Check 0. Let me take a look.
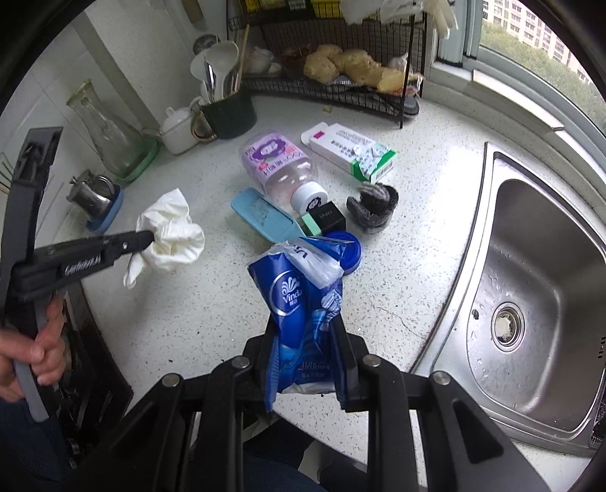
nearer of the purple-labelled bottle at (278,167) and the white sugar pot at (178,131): The purple-labelled bottle.
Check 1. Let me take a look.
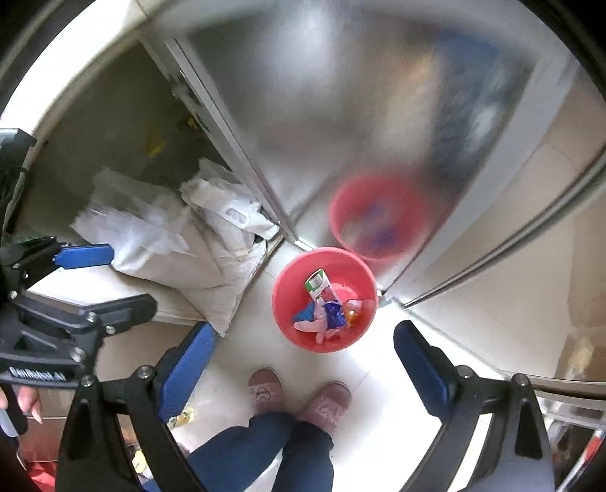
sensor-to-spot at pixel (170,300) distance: 46.3 cm.
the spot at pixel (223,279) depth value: 57.5 cm.
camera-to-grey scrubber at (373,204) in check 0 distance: 21.7 cm.
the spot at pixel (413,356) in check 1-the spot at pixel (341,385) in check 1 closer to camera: The spot at pixel (413,356) in check 1.
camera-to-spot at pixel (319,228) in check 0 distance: 23.3 cm.
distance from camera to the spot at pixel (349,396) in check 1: 54.2 cm.
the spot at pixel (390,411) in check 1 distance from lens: 53.4 cm.
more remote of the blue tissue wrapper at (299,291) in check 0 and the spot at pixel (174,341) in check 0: The spot at pixel (174,341) in check 0.
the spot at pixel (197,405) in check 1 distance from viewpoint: 61.4 cm.
